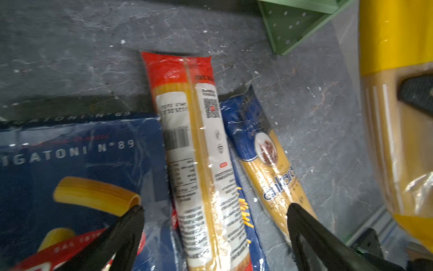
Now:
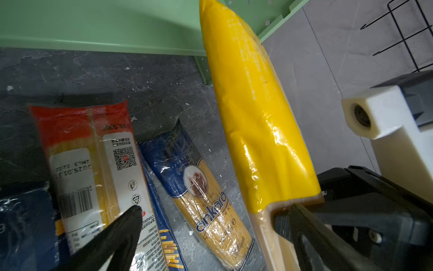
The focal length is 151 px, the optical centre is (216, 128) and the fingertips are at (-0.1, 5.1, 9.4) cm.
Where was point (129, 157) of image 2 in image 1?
[215, 109]
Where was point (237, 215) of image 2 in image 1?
[305, 194]
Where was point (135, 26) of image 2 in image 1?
out of view
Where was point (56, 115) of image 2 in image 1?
[161, 60]
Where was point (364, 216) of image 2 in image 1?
out of view
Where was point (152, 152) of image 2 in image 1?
[227, 112]
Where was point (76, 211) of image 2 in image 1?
[177, 145]
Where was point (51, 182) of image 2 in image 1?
[160, 115]
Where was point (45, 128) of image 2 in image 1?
[153, 71]
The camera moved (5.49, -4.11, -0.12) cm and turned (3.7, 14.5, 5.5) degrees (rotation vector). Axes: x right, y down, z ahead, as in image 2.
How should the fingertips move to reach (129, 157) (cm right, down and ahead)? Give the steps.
Match in image 1: (215, 109)
Lens distortion: small
With the camera's turn undone = (215, 109) rotated by (-3.7, -14.5, -5.5) degrees = (175, 120)
Shift in x = 175 − 129 = 46 px
Pixels from centre = 175 − 216 = -41 px
Depth = (focal length × move right − pixels from centre × move ahead) / shift = (151 × 5.49 − (-41) × (-0.12)) / 46 = (828.99 − 4.92) / 46 = 824.07 / 46 = 17.9 cm
Right of the camera ≈ -10.3 cm
Down from the camera ≈ 3.2 cm
From the fingertips = (right, down, depth) − fingertips = (-10.3, 3.2, 17.9) − (-0.1, 5.1, 9.4) = (-10.2, -1.9, 8.5) cm
Between the fingers? no
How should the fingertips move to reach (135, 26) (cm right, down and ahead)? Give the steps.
Match in image 1: out of view, so can't triangulate
Estimated depth ≈ 16.2 cm
Right of the camera ≈ -8.7 cm
Down from the camera ≈ -10.2 cm
From the fingertips = (right, down, depth) − fingertips = (-8.7, -10.2, 16.2) − (-0.1, 5.1, 9.4) = (-8.6, -15.3, 6.8) cm
Between the fingers? no
